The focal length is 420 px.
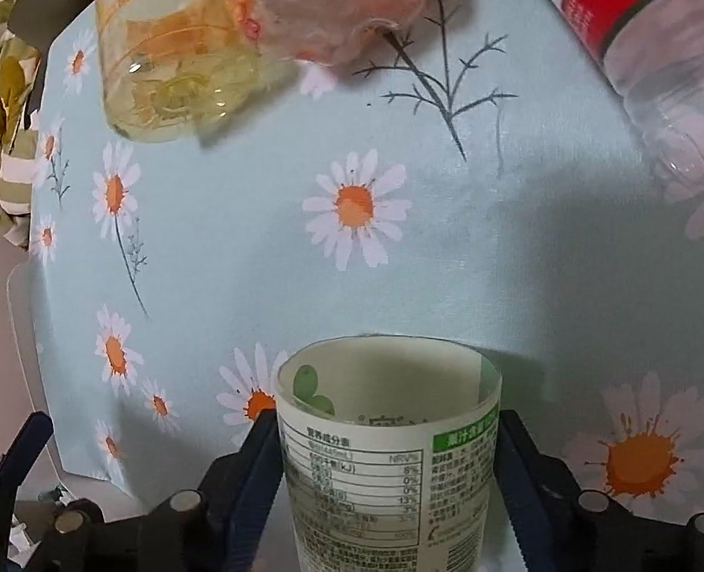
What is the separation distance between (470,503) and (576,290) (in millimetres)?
68

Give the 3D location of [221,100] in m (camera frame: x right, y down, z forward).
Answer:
(-0.052, -0.073, 0.147)

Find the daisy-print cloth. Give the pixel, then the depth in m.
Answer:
(417, 231), 0.132 m

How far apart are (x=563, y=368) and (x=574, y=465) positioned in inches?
1.43

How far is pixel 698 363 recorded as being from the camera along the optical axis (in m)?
0.093

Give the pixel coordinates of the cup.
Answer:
(385, 503)

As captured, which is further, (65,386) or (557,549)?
(65,386)

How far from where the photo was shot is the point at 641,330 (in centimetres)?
10.2

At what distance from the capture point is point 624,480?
108 millimetres

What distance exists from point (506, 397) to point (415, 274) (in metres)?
0.050

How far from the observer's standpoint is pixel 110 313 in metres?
0.234

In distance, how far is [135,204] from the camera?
20.4 cm

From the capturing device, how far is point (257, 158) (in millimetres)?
158

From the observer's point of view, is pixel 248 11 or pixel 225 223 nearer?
pixel 248 11

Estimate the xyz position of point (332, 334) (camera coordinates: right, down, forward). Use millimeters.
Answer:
(-7, 18, 154)

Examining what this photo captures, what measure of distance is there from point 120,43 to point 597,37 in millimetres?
144

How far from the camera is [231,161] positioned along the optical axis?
165 mm

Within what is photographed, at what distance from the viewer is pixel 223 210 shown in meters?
0.171

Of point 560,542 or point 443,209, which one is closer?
point 560,542
